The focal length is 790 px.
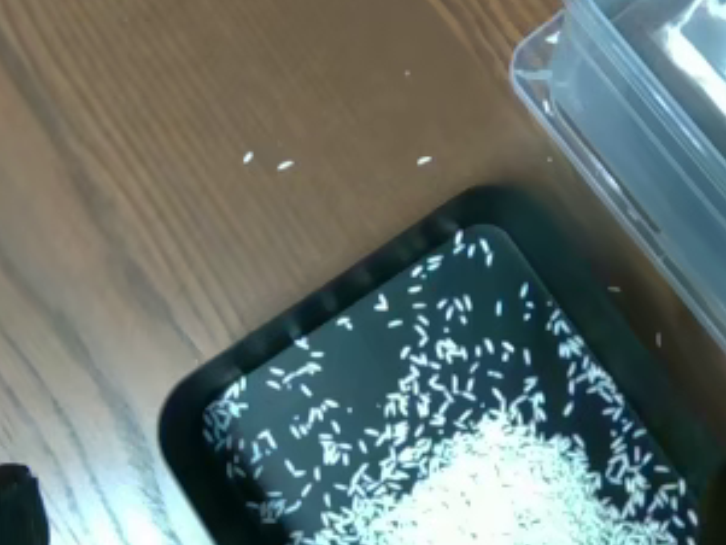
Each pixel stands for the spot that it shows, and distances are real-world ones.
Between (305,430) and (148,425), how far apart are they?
0.073 metres

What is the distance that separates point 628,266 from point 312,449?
6.66 inches

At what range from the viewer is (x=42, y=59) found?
388mm

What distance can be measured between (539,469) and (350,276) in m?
0.121

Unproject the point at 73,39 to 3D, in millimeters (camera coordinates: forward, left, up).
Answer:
(389, 146, 118)

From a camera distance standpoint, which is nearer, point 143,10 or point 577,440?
point 577,440

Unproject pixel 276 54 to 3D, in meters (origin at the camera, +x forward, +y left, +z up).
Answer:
(0.386, 0.043, 0.109)

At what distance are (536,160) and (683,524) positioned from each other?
6.98 inches

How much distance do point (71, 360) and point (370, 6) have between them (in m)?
0.225

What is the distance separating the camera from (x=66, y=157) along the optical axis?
1.251ft

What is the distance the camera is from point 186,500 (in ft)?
1.149

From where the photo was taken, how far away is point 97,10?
391mm

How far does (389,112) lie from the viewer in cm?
38.1

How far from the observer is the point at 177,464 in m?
0.354

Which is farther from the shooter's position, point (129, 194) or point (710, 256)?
point (129, 194)

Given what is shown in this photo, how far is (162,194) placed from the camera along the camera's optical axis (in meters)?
0.378

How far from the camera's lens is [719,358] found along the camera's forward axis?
36.2 cm

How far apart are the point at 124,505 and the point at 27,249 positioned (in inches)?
5.07

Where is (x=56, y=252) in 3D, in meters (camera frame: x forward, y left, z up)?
(0.376, 0.147, 0.010)

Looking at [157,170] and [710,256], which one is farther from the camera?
[157,170]

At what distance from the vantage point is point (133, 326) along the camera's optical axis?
0.371 metres
